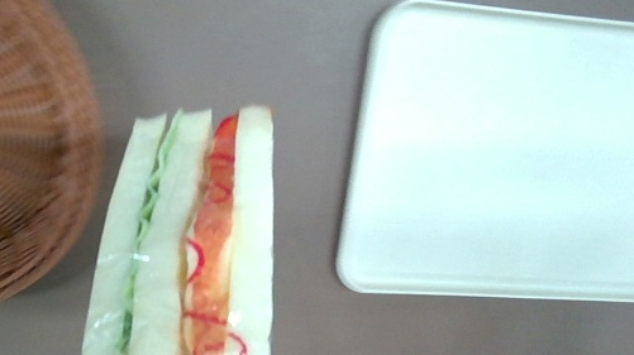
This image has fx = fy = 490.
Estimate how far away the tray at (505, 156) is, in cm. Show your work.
Physical size ~ 27.2 cm
Opposite edges: (489, 296), (500, 9)
Apparent size = sqrt((500 - 489)**2 + (296 - 9)**2) = 287 px
Depth = focal length * physical size / apparent size = 490 * 27.2 / 287 = 46.4 cm
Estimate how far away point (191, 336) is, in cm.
11.7
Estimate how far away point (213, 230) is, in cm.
12.9
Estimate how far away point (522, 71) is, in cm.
43.2
